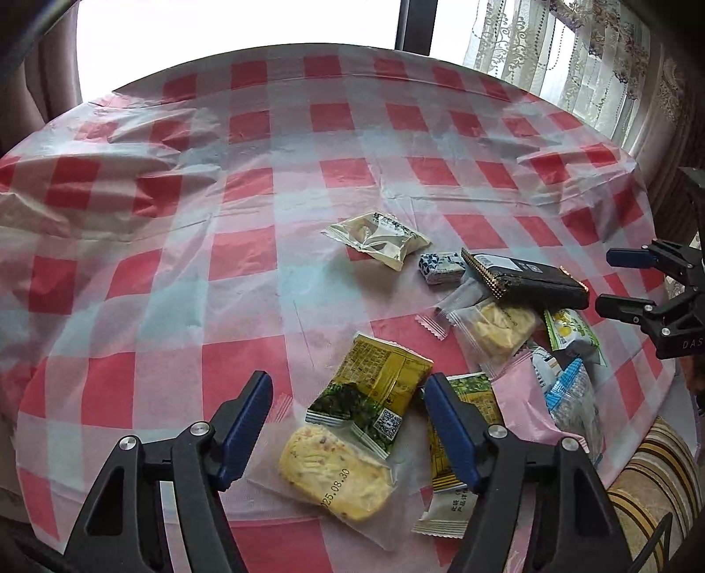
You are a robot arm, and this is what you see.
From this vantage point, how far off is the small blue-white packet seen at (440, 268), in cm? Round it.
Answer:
The camera is 19 cm from the small blue-white packet seen at (440, 268).
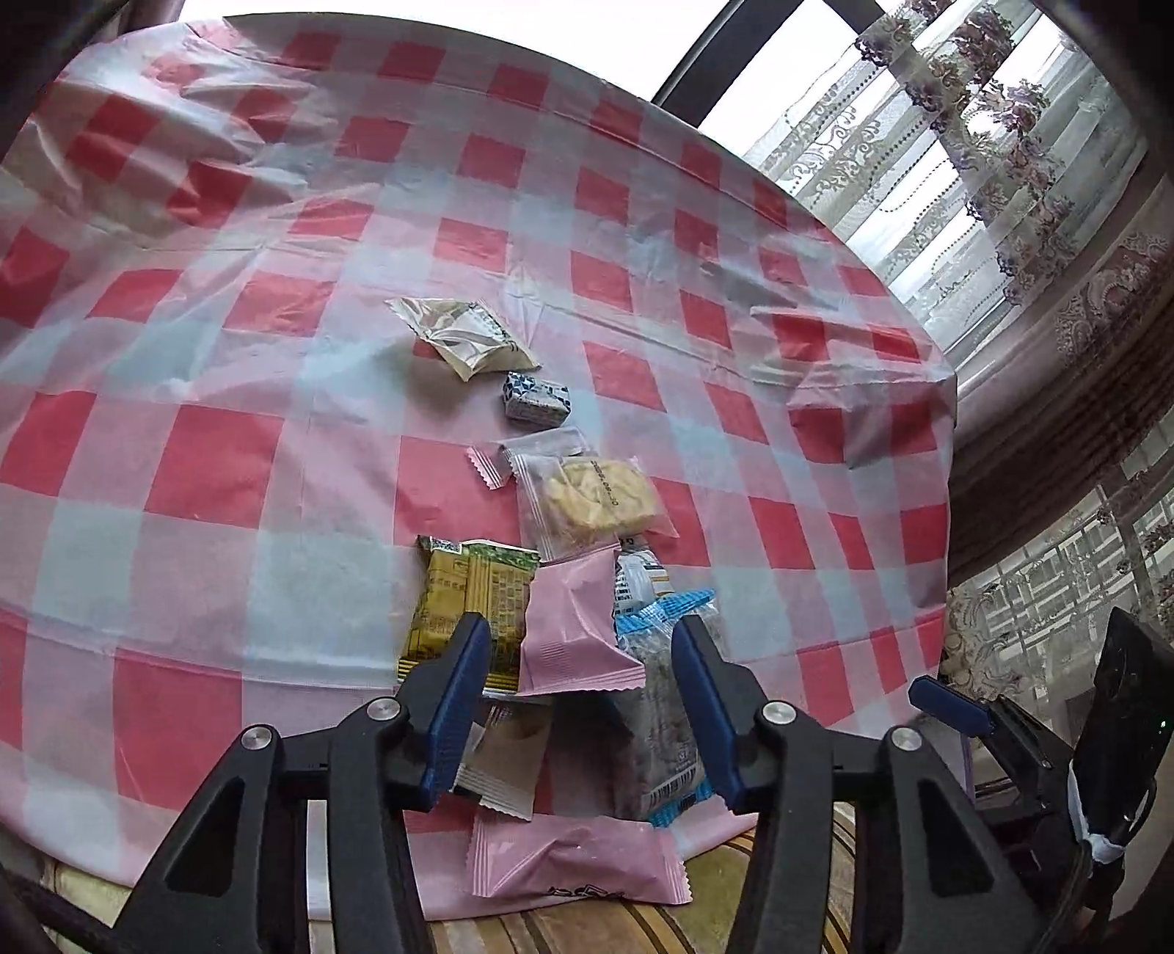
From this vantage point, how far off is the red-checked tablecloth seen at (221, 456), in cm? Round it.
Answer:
The camera is 15 cm from the red-checked tablecloth seen at (221, 456).
